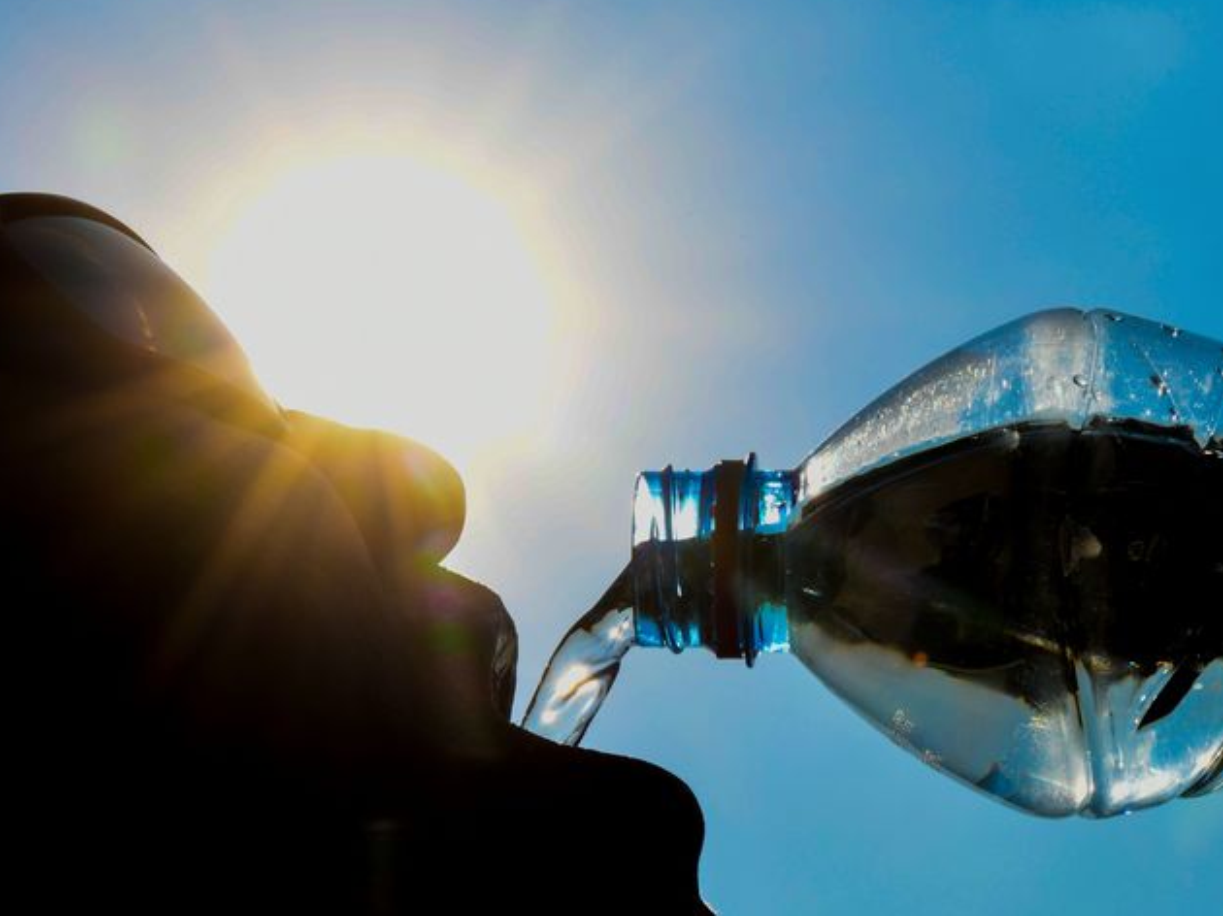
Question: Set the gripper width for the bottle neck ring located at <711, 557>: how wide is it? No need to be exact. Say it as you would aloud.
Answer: three centimetres

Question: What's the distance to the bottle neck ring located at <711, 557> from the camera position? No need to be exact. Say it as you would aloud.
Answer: twenty-two centimetres

